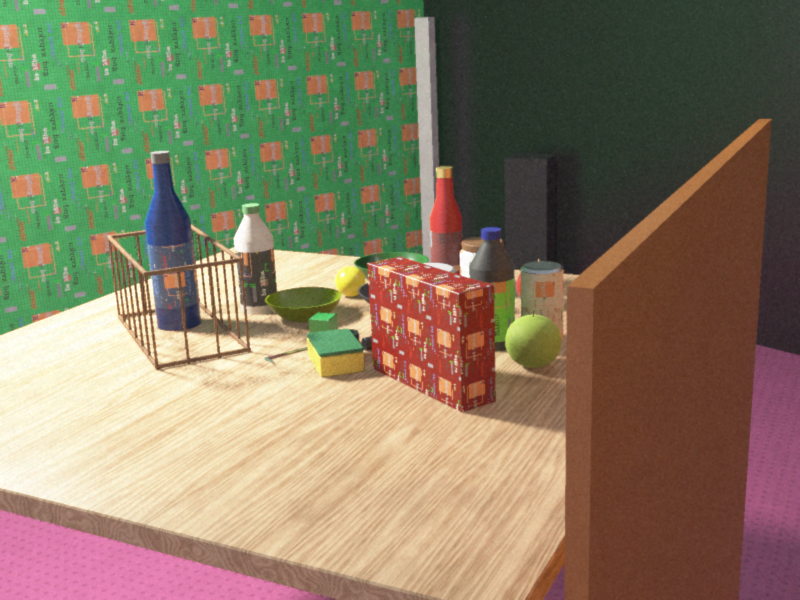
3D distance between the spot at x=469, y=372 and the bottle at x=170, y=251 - 0.6 meters.
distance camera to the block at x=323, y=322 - 1.5 meters.
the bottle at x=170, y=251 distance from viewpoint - 1.6 meters.
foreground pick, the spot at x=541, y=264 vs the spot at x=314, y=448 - The spot at x=314, y=448.
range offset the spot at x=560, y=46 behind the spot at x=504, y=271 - 2.8 meters.
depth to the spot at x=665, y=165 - 3.9 meters.
